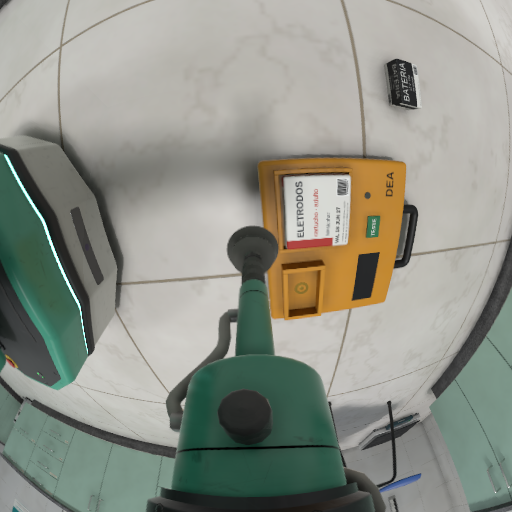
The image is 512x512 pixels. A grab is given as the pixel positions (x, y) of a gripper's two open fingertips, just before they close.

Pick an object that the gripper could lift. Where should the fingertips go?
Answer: [[384, 98], [417, 111]]

